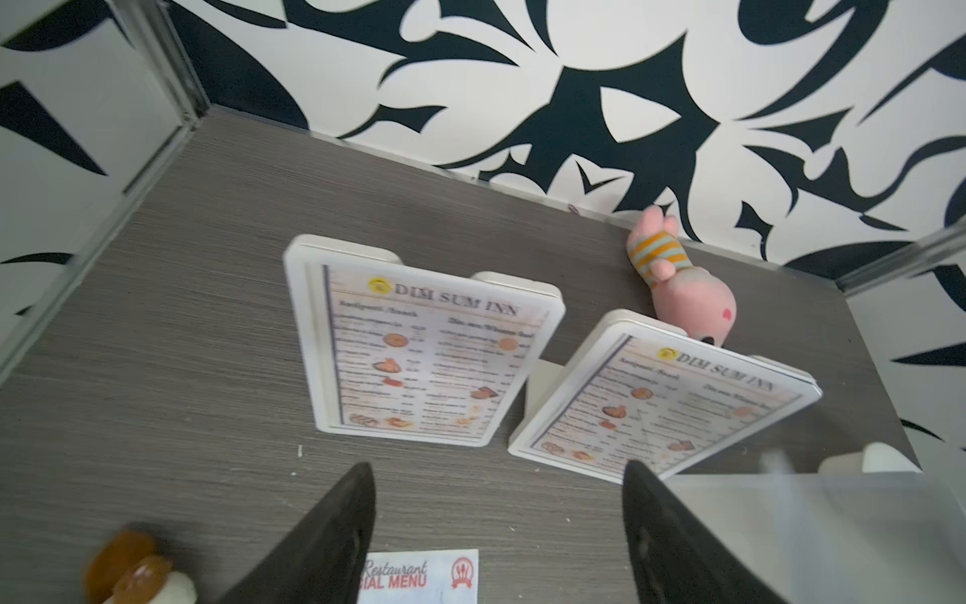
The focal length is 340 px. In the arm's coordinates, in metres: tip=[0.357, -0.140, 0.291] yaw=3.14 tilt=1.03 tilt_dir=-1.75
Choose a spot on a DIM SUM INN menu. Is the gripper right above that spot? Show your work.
DIM SUM INN menu: at (424, 345)
Spot straight below the gripper: (414, 500)
Error right in the picture ≈ -0.014 m (measured in the arm's xy plane; from this camera angle, the point appears right of the landing spot)
Error up in the picture ≈ 0.088 m
Picture right, in the arm's axes = (cos(yaw), sin(yaw)) = (cos(3.14), sin(3.14)) = (-1.000, 0.002)
Picture up, in the arm's axes = (-sin(yaw), cos(yaw)) = (-0.002, -1.000)
Move = error right × picture right + error up × picture up = -0.014 × (-1.000, 0.002) + 0.088 × (-0.002, -1.000) = (0.014, -0.088) m
Target = tip + move = (0.357, -0.140) + (0.014, -0.088) = (0.371, -0.228) m
Length of the move = √(0.014² + (-0.088)²) = 0.089 m
Lined up (within 0.02 m)? 0.089 ≥ 0.02, so no
